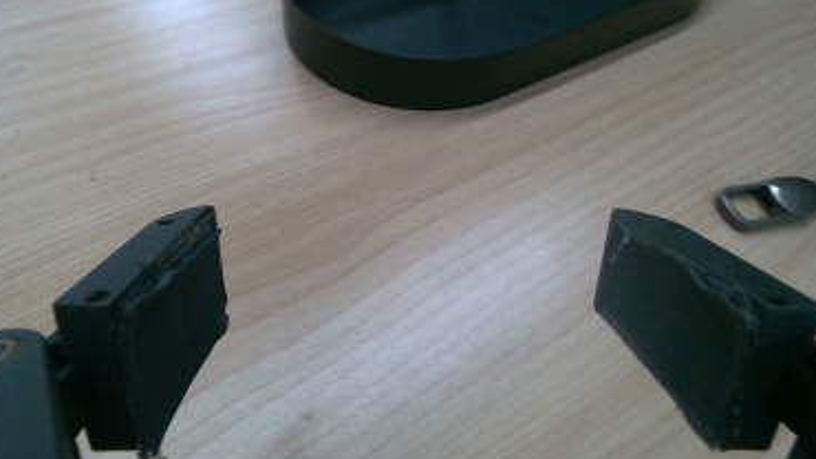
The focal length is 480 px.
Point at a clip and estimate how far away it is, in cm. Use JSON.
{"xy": [766, 197], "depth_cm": 21.1}
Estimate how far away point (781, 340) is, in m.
0.069
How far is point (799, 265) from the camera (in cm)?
19.7
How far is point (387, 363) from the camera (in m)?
0.165
